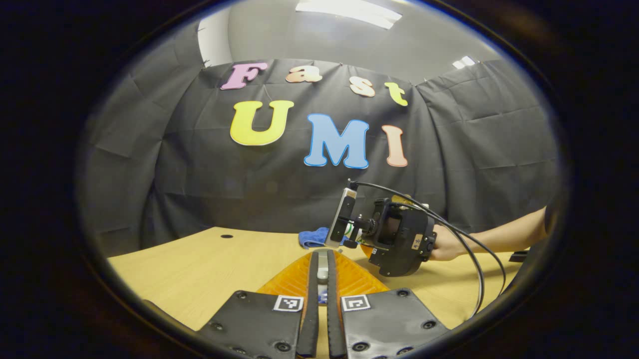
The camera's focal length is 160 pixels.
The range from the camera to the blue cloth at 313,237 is six hundred nine millimetres.
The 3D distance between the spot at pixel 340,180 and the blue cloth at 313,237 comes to three hundred seventy-nine millimetres.
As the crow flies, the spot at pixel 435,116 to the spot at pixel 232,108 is one thousand three hundred ninety-two millimetres.
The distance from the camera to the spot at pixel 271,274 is three hundred thirty millimetres.
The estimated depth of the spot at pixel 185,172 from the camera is six hundred sixty-three millimetres.
